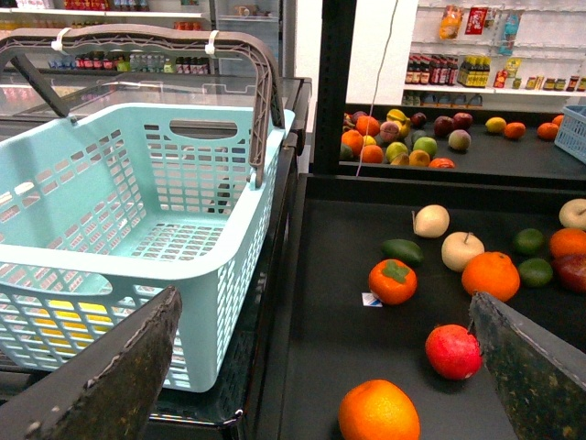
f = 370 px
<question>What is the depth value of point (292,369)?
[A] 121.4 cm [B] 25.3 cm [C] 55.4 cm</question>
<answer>[C]</answer>
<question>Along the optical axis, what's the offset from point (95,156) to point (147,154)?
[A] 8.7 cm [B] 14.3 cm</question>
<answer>[A]</answer>
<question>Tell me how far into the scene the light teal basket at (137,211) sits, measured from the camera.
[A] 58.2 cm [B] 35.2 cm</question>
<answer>[A]</answer>
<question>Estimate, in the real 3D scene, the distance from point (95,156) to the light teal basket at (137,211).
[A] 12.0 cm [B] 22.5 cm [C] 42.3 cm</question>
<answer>[A]</answer>
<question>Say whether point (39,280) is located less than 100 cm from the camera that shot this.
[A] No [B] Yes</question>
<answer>[B]</answer>
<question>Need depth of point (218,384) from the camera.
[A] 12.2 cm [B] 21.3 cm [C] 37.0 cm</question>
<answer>[C]</answer>
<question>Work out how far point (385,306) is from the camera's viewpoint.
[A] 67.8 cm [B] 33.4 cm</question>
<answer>[A]</answer>
